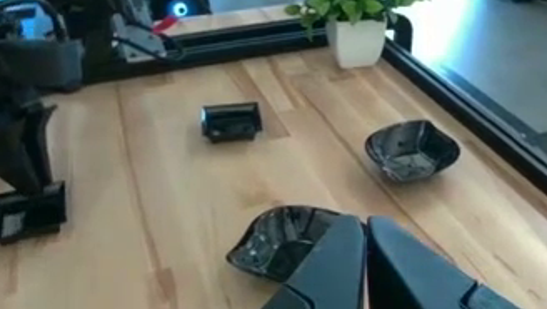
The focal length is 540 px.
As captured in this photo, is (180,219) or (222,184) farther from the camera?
(222,184)

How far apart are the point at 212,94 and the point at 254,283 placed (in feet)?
1.02

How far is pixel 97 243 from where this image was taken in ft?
1.51

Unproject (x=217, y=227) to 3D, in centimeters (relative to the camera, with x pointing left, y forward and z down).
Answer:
(4.6, 46.9, 6.2)

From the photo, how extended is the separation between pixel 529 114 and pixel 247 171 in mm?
2049

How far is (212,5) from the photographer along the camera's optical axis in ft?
10.73

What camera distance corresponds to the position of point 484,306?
0.218ft

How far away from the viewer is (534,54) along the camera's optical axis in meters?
2.74

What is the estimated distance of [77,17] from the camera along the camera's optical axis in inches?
25.90

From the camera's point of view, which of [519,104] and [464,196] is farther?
[519,104]

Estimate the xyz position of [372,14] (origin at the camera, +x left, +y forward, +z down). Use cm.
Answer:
(-12.2, 65.0, -17.0)

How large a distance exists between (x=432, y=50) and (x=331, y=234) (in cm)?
288.8

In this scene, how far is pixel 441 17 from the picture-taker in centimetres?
318.4

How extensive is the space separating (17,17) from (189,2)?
187.0 centimetres

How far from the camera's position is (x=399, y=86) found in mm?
667

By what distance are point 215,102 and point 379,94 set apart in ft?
0.64

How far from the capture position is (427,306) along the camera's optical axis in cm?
6.7

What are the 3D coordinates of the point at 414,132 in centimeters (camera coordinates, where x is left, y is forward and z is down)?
(-14.3, 53.8, -2.2)

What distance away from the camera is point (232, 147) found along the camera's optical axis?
0.57m

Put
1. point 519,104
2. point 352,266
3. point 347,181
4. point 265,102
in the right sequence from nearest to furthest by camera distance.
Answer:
point 352,266
point 347,181
point 265,102
point 519,104

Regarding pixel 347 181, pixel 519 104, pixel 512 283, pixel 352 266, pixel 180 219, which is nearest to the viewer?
pixel 352 266

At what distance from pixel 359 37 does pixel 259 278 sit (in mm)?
374
